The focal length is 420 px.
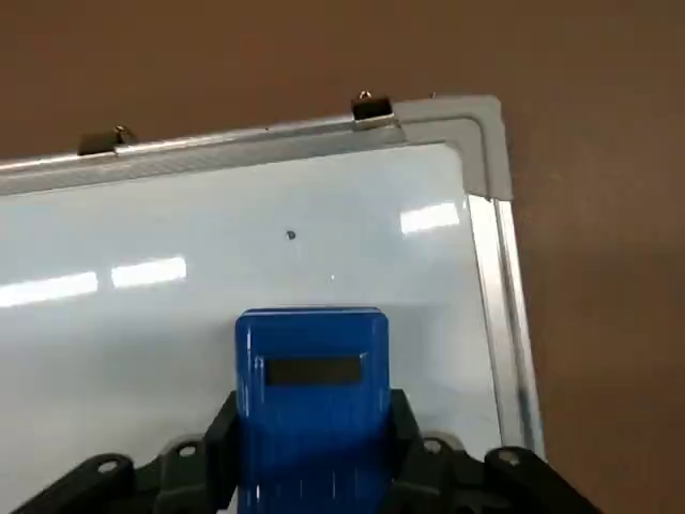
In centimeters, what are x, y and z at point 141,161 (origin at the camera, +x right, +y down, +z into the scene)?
(-8.9, -4.3, 18.3)

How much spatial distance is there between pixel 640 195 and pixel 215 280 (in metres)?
0.194

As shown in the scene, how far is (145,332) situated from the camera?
181 mm

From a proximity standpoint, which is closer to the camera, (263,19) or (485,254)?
(485,254)

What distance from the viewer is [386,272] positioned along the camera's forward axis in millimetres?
177

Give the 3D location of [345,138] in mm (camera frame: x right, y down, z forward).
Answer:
(1, -52, 179)

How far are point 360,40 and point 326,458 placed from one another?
0.179 meters

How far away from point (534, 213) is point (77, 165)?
20.6cm

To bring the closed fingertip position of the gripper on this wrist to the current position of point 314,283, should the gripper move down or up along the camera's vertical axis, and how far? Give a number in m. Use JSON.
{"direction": "up", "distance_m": 0.044}

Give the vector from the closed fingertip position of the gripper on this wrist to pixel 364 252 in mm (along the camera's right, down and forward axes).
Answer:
(17, -57, 23)

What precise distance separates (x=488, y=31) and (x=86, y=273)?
215mm

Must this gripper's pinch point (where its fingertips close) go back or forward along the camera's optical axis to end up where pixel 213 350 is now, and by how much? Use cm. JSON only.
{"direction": "forward", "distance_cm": 2.4}

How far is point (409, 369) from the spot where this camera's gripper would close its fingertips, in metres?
0.042

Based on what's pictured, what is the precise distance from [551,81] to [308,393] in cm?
17.5

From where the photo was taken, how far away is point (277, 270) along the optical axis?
0.180 meters

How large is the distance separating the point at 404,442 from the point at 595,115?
17.1cm

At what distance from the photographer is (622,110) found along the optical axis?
189 mm

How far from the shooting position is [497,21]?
19.3cm

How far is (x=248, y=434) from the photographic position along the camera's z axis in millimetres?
130

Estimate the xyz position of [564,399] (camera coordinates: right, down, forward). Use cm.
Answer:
(9.8, 6.3, 18.3)

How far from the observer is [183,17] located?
0.650 feet

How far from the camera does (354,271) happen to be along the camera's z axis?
17.8 centimetres

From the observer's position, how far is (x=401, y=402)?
137mm
